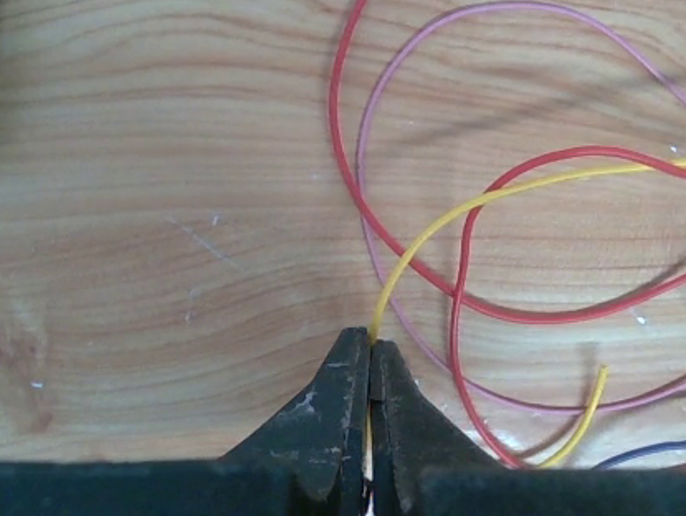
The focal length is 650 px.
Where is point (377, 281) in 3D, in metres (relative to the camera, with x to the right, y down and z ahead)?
(0.009, 0.006, 0.157)

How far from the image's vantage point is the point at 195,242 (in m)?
0.16

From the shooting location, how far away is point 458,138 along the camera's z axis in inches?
6.06

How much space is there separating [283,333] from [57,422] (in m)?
0.06

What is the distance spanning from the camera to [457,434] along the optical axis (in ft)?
0.29

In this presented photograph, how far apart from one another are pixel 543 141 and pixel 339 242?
0.180ft

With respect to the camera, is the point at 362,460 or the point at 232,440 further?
the point at 232,440

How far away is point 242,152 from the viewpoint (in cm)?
15.4

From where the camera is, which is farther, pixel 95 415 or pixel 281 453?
pixel 95 415

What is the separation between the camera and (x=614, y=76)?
0.15m

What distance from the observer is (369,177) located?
0.15 meters

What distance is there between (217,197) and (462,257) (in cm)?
6.0

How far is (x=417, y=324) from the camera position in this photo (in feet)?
0.52

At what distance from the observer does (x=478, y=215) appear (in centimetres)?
15.6

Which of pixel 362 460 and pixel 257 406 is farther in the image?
pixel 257 406

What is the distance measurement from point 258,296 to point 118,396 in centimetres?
4.3

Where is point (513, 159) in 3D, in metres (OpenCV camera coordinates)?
(0.041, -0.024, 0.155)

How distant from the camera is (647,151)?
0.15 m

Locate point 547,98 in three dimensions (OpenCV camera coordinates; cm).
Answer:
(4.9, -3.8, 15.3)

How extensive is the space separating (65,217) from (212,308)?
0.133ft

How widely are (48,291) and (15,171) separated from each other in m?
0.03
